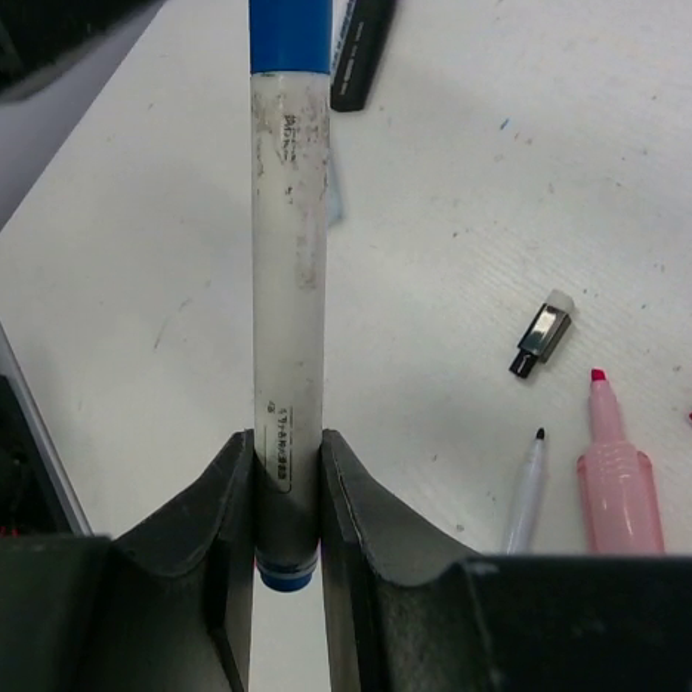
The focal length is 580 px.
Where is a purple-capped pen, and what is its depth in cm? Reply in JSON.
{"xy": [371, 19], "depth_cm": 34.9}
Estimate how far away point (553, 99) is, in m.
0.29
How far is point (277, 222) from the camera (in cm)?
10.6
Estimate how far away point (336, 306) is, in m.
0.33
